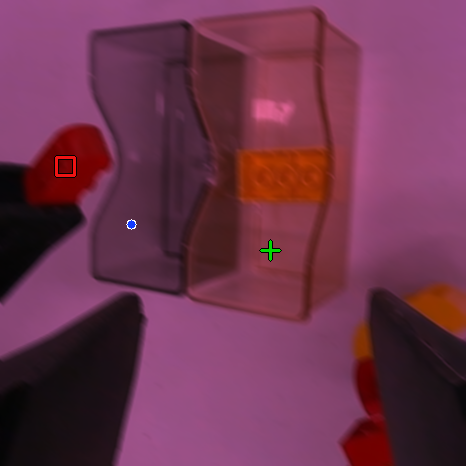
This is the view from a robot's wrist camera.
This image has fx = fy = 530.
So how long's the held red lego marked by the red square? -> 55 mm.
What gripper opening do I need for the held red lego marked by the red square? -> 34 mm.
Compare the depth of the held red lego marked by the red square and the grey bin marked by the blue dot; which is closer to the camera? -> The held red lego.
